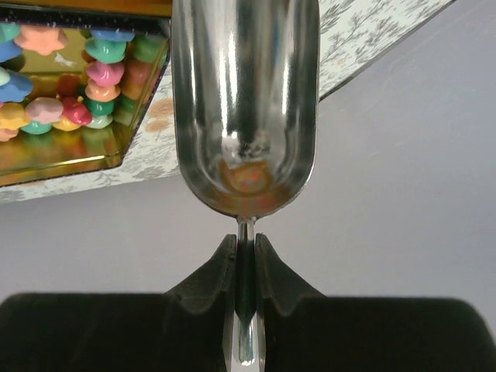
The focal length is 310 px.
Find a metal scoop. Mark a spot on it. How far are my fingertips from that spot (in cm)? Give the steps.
Where the fingertips would meet: at (245, 228), depth ≈ 14.9 cm
Metal scoop: at (244, 101), depth ≈ 11.7 cm
Ahead = object depth - fingertip depth = 11.7 - 14.9 = -3.2 cm
Right of the fingertips ≈ 0.0 cm
Down from the fingertips ≈ -5.3 cm
Total distance = √(ahead² + right² + down²) = √((-3.2)² + 0.0² + (-5.3)²) = 6.2 cm
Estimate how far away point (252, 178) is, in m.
0.125
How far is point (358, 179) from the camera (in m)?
0.464
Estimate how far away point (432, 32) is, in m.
0.357
